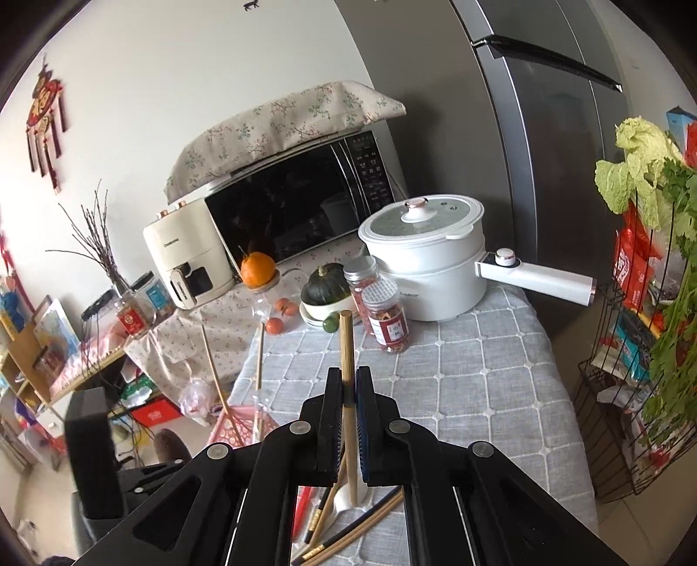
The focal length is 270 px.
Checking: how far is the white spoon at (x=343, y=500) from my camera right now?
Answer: Measured from the camera, the white spoon at (x=343, y=500) is 26.4 cm away.
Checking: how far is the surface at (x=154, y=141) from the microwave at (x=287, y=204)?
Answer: A string stretched from the surface at (x=154, y=141) to the microwave at (x=287, y=204) would measure 64.9 cm.
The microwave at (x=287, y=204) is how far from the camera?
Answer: The distance between the lens and the microwave at (x=287, y=204) is 59.9 cm.
